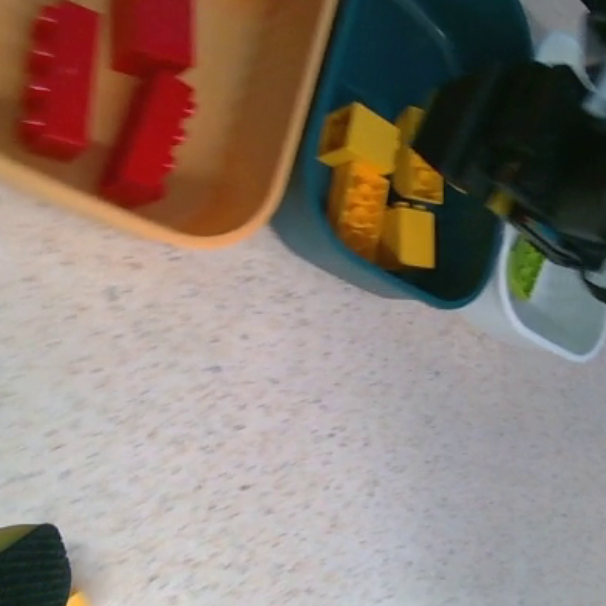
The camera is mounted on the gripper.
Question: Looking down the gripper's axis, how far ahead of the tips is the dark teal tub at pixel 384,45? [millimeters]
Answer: 413mm in the pointing direction.

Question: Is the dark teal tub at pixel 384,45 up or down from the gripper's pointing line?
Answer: Move the gripper up.

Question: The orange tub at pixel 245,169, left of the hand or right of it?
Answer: left

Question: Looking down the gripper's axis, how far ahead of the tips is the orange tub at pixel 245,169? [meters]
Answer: Close to 0.263m.

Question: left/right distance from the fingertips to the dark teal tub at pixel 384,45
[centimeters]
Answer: It's 1.9cm to the right.

